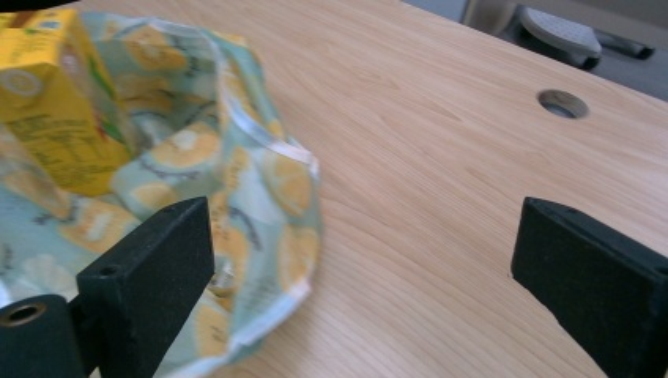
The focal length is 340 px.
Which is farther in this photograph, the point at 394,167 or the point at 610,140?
the point at 610,140

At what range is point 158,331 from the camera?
7.0 centimetres

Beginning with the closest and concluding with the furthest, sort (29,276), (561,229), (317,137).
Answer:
(561,229)
(29,276)
(317,137)

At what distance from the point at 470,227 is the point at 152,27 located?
0.864 feet

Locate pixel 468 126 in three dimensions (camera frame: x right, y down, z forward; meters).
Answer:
(0.126, -0.058, 0.315)

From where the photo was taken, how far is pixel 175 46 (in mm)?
237

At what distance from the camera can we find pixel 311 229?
0.218 meters

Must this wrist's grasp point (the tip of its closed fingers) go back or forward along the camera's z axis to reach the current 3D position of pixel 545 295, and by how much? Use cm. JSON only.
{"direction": "back", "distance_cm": 2.9}

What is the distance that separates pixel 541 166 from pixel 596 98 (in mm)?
145

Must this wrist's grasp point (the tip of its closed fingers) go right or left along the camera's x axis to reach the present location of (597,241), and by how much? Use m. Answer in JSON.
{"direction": "right", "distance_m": 0.046}

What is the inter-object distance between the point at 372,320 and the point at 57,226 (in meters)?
0.200

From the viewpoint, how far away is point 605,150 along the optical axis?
305mm

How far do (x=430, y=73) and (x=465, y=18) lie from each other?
1.127 metres

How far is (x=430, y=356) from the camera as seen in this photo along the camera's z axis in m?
0.188

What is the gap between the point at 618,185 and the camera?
10.96 inches

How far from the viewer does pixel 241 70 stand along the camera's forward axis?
0.247 meters

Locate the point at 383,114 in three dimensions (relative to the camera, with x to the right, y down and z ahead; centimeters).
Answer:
(4.8, -7.1, 32.1)

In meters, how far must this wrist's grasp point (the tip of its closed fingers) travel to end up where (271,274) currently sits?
0.102

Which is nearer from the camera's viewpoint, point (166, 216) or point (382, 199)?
point (166, 216)

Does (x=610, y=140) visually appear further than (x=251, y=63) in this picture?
Yes

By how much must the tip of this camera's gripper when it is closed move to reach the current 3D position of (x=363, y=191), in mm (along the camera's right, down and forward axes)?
(14, -7, 148)

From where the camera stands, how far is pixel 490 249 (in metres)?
0.233

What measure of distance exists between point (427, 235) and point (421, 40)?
283 millimetres

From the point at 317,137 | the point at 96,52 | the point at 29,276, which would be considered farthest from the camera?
the point at 317,137

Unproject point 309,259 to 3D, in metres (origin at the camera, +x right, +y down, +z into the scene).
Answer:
(-0.014, 0.042, 0.210)

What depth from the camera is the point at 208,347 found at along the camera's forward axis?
0.573 feet

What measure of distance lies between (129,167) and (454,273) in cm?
22.2
